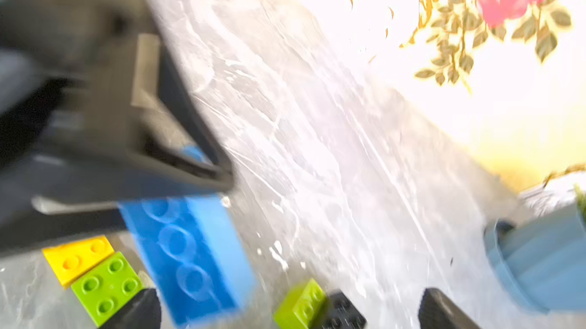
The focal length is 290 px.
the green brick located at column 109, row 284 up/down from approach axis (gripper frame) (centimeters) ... 7.4 down
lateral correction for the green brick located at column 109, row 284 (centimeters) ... 11.5 to the left
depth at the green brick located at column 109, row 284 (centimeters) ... 18.6
